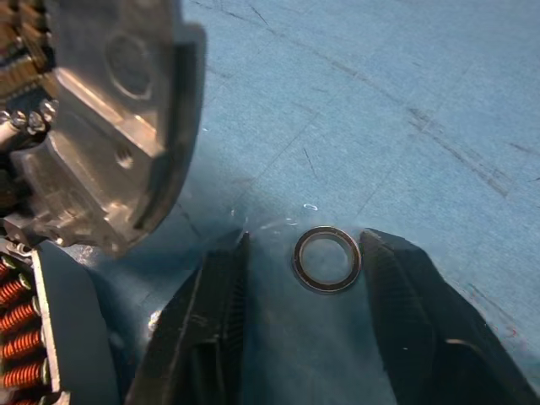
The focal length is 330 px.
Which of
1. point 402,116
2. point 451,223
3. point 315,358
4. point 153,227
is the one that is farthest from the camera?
point 402,116

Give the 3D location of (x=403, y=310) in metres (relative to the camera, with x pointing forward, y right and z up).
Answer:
(0.069, 0.028, -0.022)

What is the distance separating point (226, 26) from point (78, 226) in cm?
13.1

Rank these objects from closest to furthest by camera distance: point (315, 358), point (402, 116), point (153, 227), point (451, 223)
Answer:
1. point (153, 227)
2. point (315, 358)
3. point (451, 223)
4. point (402, 116)

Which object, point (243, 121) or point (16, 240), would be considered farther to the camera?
point (243, 121)

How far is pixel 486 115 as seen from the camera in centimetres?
13.9

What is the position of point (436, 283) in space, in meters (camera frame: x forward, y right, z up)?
(0.068, 0.035, -0.016)

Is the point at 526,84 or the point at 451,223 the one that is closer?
the point at 451,223

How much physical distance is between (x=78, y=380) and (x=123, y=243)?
0.036m

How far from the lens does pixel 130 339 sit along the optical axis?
97 millimetres

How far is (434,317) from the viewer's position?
0.061m

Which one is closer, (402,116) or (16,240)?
(16,240)

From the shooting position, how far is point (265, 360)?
3.75 inches

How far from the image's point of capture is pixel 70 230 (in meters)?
0.068

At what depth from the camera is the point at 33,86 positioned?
6.1 cm

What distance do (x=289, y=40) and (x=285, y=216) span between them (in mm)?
92

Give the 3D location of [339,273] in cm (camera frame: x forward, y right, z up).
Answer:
(10.7, 2.3, -2.2)

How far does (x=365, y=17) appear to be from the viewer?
0.166 m

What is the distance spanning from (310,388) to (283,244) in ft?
0.140

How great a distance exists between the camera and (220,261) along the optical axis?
0.243ft

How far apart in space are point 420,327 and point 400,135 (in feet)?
0.297

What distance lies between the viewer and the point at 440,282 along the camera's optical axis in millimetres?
68

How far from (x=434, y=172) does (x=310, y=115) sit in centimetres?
5.3
